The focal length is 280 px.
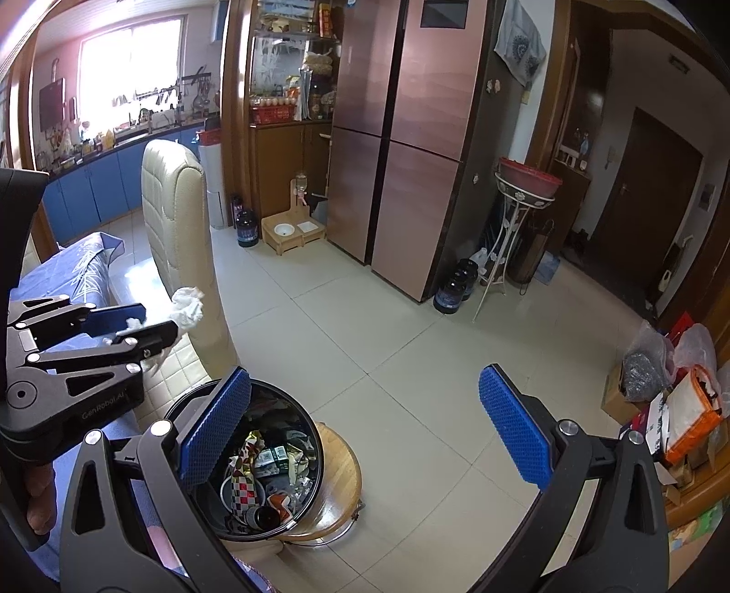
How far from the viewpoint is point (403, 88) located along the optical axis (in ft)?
3.306

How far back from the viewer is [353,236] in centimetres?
170.2

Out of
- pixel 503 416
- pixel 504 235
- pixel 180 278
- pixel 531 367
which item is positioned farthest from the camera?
pixel 504 235

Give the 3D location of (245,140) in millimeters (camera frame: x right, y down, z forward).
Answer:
(-758, -974, 1492)

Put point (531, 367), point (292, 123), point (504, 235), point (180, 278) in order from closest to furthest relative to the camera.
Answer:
point (180, 278) → point (531, 367) → point (504, 235) → point (292, 123)

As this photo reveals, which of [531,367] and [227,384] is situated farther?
[531,367]

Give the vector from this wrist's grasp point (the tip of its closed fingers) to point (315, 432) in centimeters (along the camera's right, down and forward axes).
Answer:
(-6.0, 13.0, 17.6)

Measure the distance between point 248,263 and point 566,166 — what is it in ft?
9.123

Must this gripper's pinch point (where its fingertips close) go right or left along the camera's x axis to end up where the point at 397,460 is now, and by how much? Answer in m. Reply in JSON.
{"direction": "right", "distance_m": 0.121}

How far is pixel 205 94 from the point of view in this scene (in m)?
2.381

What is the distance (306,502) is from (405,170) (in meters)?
1.294

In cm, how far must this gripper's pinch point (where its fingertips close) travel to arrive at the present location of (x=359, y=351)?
115.8

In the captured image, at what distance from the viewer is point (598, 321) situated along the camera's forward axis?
5.397 ft

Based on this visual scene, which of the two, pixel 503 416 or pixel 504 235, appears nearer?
pixel 503 416

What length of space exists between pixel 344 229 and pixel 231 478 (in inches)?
61.09

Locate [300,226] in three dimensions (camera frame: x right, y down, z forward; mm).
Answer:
(-439, -455, 1875)

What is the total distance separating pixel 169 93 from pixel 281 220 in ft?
8.152

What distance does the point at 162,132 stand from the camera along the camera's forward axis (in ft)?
6.590

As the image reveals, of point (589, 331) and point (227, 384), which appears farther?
point (589, 331)

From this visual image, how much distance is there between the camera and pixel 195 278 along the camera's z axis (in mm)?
314

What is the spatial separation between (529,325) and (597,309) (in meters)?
0.981

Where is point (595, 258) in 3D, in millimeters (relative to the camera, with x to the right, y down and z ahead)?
(2746, -404, 2488)

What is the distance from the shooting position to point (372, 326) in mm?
1395

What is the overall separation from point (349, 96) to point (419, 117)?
0.474 meters

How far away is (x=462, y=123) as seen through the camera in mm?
917

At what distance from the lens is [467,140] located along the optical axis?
964mm

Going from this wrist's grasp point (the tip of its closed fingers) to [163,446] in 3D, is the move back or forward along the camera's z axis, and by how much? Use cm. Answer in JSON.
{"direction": "back", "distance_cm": 7.2}
